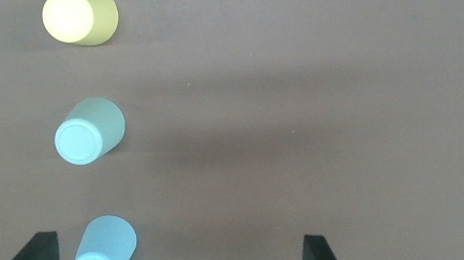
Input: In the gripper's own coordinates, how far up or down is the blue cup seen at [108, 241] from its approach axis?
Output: 173 mm down
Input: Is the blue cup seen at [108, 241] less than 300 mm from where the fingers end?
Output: No
